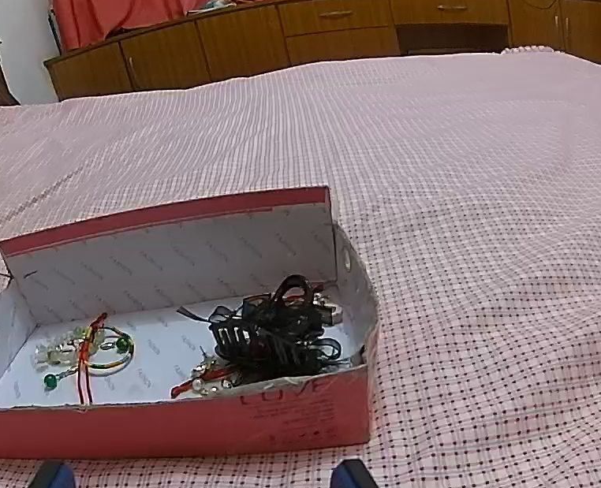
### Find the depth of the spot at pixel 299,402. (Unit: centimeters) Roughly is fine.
23 cm

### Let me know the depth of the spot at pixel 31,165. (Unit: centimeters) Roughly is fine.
82 cm

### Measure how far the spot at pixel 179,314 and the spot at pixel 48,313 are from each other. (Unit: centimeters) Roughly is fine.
12 cm

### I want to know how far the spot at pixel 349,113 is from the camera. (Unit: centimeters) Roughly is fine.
80 cm

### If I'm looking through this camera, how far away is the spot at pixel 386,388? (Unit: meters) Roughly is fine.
0.28 m

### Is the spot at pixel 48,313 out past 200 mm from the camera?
yes

